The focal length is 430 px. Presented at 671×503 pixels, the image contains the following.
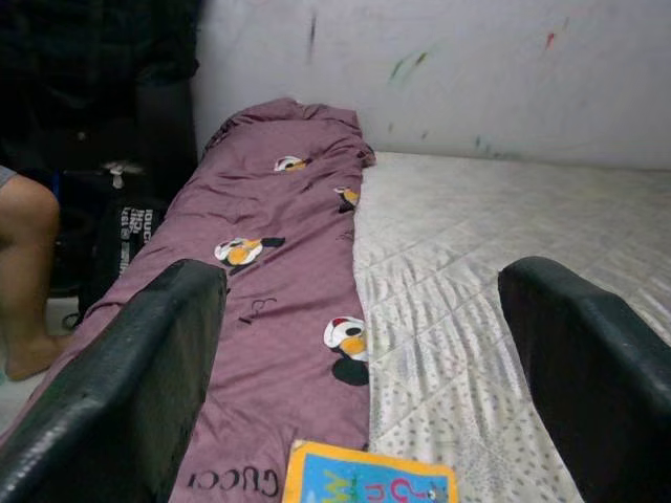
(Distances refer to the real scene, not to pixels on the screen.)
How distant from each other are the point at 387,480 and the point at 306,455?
3.38 inches

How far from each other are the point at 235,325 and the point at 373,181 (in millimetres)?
672

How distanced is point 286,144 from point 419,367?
0.797 m

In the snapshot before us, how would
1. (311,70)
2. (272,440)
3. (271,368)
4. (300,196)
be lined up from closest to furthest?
(272,440), (271,368), (300,196), (311,70)

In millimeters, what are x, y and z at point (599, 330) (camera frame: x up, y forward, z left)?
(-13, 68, -42)

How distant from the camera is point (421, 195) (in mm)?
1114

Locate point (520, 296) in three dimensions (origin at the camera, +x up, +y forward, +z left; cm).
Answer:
(-1.1, 9.5, -4.1)

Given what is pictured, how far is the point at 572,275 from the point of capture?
0.281ft

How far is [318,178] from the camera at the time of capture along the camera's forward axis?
3.538 feet

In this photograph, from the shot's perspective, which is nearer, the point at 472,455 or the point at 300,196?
the point at 472,455

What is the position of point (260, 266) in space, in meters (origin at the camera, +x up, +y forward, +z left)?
(-0.035, 0.757, 0.131)

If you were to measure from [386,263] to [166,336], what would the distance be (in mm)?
766

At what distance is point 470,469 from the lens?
0.473m

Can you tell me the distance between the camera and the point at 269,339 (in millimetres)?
601

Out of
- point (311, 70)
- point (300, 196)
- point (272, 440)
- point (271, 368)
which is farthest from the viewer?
point (311, 70)

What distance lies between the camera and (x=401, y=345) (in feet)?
2.078

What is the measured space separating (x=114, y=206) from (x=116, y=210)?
0.46 inches

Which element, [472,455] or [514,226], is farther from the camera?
[514,226]

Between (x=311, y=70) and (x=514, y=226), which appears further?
(x=311, y=70)

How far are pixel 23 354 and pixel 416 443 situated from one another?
0.916m

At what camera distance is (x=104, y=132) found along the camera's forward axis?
1.056 metres

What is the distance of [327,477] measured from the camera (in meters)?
0.425

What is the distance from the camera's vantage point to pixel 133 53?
3.101 feet
